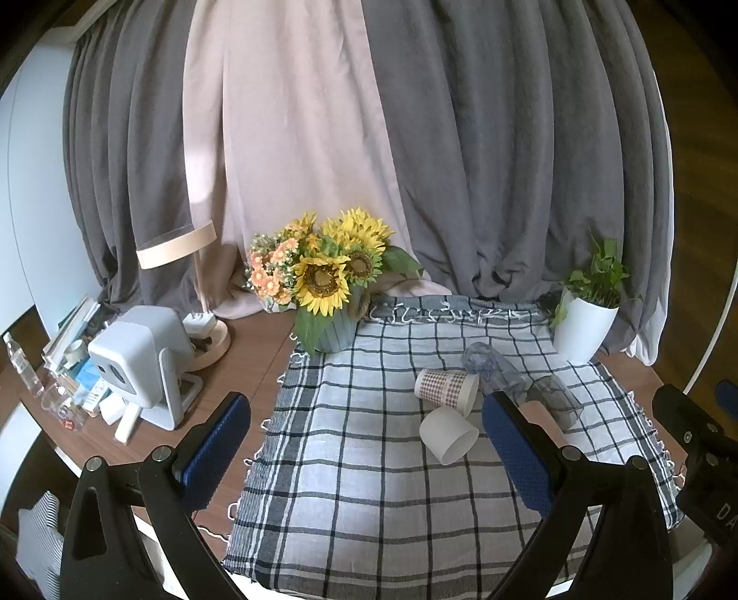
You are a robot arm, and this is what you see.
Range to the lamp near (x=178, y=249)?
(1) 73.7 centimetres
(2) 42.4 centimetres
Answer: 2
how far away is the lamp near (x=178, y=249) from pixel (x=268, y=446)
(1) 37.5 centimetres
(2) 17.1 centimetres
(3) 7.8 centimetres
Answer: 1
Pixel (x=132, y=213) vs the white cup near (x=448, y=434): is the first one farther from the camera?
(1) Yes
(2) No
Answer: 1
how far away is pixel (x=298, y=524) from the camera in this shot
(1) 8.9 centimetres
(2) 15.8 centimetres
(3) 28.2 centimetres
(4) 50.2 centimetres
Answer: 3
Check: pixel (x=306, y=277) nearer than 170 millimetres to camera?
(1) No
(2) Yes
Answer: 1
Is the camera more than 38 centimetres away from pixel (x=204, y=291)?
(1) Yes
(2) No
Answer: 1
